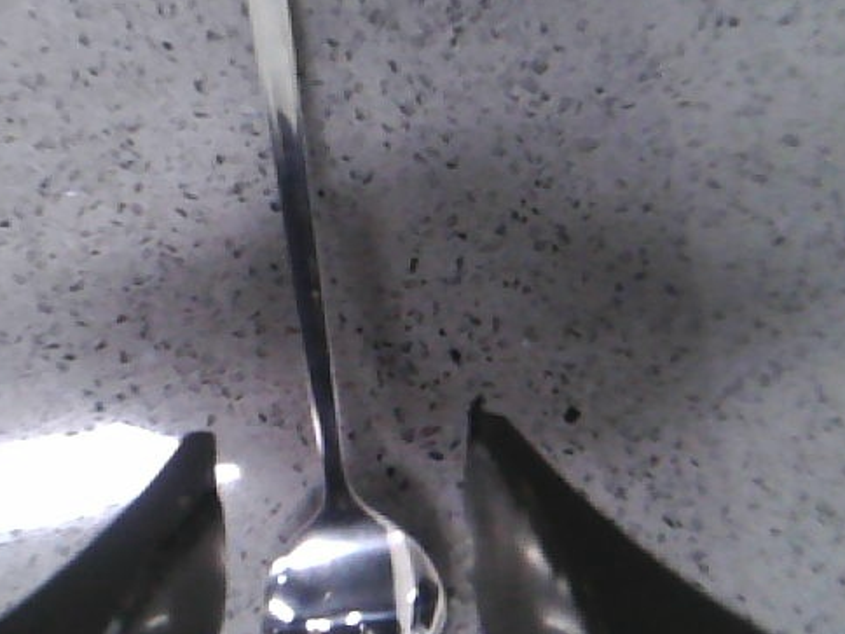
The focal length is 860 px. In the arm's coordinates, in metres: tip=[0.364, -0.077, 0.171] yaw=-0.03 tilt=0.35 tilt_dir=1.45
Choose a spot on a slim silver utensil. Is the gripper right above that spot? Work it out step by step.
Slim silver utensil: pixel (353, 620)
Spot straight below the gripper: (339, 406)
Offset right in the picture ≈ 0.002 m
Offset up in the picture ≈ -0.043 m
Picture right, in the arm's axes = (cos(yaw), sin(yaw)) = (cos(-0.03), sin(-0.03)) = (1.000, -0.030)
Picture up, in the arm's axes = (-sin(yaw), cos(yaw)) = (0.030, 1.000)
Move = offset right × picture right + offset up × picture up = 0.002 × (1.000, -0.030) + (-0.043) × (0.030, 1.000) = (0.001, -0.043) m
Goal = tip + move = (0.364, -0.077) + (0.001, -0.043) = (0.365, -0.120) m
Distance to move = √(0.001² + (-0.043)²) = 0.043 m
Lined up (within 0.02 m)? 0.043 ≥ 0.02, so no
